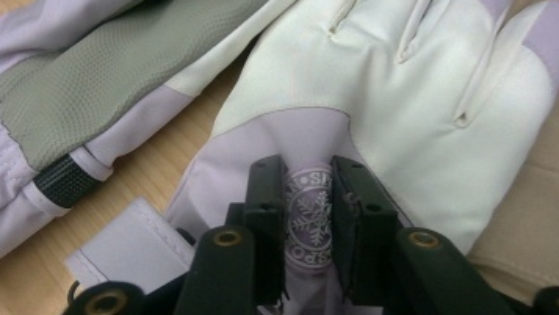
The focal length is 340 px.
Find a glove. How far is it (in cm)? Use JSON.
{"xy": [393, 80], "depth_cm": 10.8}
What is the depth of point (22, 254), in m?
0.143
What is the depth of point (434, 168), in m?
0.102
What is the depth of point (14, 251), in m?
0.144
